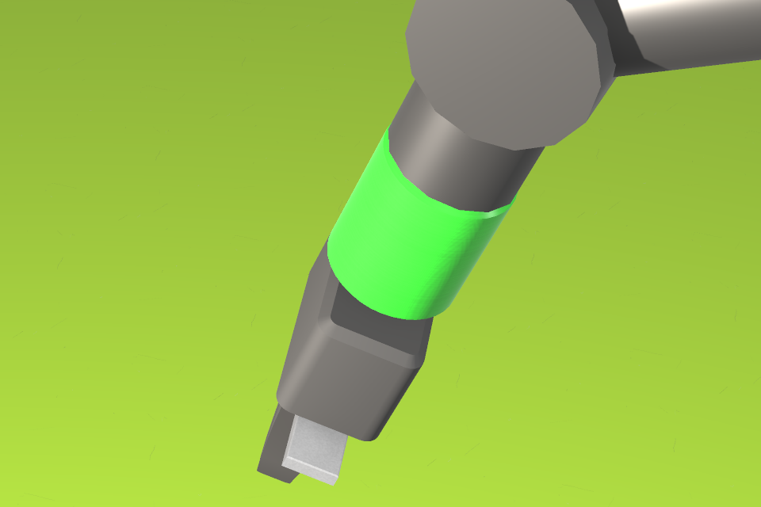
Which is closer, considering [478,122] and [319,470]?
[478,122]

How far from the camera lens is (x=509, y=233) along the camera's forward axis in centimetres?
243.9

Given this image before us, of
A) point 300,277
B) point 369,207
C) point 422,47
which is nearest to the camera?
point 422,47

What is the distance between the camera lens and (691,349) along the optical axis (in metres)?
2.288

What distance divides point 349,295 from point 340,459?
61mm

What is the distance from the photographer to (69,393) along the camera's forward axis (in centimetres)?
219.1

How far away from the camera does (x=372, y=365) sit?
0.766 meters

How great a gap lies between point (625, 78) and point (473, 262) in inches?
77.83

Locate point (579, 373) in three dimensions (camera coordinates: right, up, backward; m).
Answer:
(0.202, -0.122, -2.249)

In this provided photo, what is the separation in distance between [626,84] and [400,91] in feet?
0.912

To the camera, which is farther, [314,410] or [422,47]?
[314,410]

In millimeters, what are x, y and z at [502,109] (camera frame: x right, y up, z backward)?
(38, 45, -685)

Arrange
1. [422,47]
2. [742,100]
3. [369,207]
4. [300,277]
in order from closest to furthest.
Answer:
[422,47], [369,207], [300,277], [742,100]

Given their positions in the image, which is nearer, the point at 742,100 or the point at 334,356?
the point at 334,356

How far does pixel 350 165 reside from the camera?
2.532 m

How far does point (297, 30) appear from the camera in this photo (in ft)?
9.080

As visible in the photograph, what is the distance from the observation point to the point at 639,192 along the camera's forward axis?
2513 millimetres

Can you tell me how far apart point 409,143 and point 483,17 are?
71 mm

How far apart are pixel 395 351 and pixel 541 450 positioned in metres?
1.407

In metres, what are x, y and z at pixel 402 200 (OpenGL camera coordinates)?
(0.007, 0.018, -0.736)

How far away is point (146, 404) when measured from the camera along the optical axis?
2182 millimetres

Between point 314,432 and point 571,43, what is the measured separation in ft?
0.650

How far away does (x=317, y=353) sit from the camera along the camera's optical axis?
76.6 cm
